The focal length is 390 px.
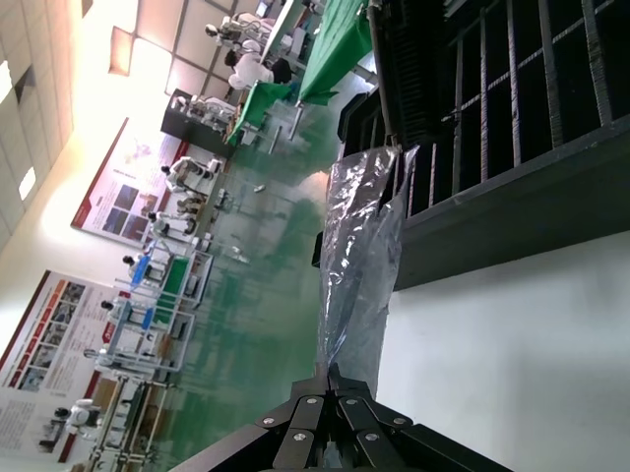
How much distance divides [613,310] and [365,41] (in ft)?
4.87

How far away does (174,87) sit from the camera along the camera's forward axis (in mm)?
8208

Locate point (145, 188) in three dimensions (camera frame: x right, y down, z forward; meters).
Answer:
(-3.367, -0.925, 7.753)

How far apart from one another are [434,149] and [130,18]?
28.316ft

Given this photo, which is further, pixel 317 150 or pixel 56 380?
pixel 56 380

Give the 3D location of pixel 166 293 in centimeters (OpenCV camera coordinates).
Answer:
(-231.5, 94.5, 613.0)

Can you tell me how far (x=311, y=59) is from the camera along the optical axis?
2021 millimetres

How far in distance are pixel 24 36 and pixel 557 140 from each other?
6705 millimetres

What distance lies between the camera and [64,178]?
721.6cm

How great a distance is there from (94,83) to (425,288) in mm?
8943

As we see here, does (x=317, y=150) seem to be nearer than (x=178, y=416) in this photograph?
Yes

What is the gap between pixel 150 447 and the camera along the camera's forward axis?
218.44 inches

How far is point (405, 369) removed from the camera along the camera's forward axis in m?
0.58

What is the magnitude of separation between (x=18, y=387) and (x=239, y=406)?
4.91 metres

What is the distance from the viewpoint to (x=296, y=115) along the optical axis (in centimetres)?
503.1

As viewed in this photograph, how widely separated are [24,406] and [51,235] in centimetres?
283.7

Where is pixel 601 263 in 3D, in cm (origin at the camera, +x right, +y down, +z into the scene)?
(29.3, 2.9, 38.7)

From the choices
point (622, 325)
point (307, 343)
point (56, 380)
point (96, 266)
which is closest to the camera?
point (622, 325)

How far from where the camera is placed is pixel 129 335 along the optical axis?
248.89 inches

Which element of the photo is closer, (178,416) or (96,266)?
(178,416)

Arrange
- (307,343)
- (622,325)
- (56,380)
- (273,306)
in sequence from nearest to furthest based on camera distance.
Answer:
(622,325) < (307,343) < (273,306) < (56,380)

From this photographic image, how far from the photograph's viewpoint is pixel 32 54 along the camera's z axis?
5.38 meters

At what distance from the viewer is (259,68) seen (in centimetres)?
551.1
